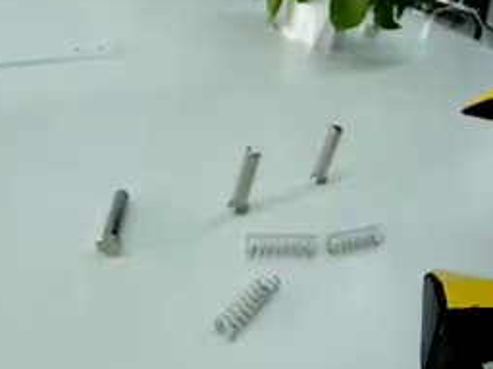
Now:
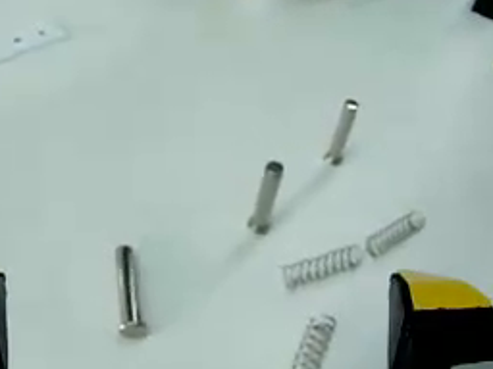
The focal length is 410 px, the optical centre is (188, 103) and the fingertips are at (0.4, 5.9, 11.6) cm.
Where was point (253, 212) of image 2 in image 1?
[233, 194]
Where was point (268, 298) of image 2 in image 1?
[228, 256]
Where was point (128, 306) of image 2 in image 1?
[112, 228]
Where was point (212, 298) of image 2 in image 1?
[182, 244]
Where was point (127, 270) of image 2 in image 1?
[120, 206]
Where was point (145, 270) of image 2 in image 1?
[134, 213]
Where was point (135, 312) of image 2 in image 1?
[117, 235]
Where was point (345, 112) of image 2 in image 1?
[330, 135]
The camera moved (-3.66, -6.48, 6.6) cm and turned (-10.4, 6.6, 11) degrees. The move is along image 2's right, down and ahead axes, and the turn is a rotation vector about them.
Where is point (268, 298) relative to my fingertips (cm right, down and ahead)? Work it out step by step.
Match in image 1: (228, 256)
Lens distortion: too large to triangulate
Estimated depth ~ 22.2 cm
Right of the camera ~ 4.8 cm
Down from the camera ~ 11.7 cm
From the fingertips = (right, down, depth) - fingertips = (4.8, 11.7, 22.2) - (0.4, 5.9, 11.6) = (4.4, 5.8, 10.6) cm
Is that point where the fingertips would close? no
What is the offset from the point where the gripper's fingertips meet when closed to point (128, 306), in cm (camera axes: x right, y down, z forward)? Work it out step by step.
Match in image 1: (112, 228)
Lens distortion: too large to triangulate
Estimated depth ~ 20.9 cm
Right of the camera ~ -3.4 cm
Down from the camera ~ 11.5 cm
From the fingertips = (right, down, depth) - fingertips = (-3.4, 11.5, 20.9) - (0.4, 5.9, 11.6) = (-3.8, 5.6, 9.3) cm
Is that point where the fingertips would close? no
